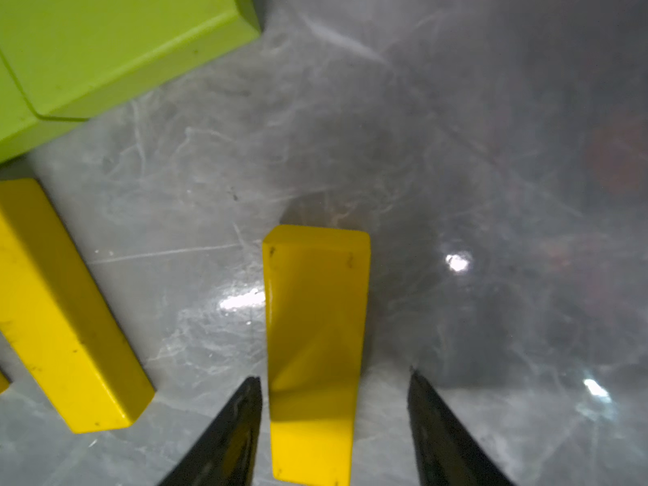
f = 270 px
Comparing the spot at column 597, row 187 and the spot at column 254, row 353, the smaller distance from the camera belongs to the spot at column 597, row 187.
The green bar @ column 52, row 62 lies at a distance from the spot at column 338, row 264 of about 3.3 inches.
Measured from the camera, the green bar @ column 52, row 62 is 2.6 inches away.
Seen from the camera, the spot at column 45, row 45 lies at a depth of 2.6 inches.
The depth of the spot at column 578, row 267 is 3.2 inches.
